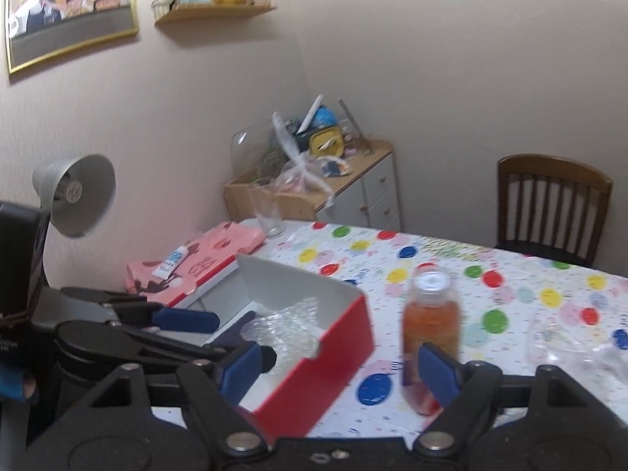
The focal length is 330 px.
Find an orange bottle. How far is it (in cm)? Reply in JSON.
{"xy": [432, 311], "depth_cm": 28.5}
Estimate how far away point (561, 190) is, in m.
0.97
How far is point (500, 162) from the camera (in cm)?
101.5
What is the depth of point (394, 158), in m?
1.27
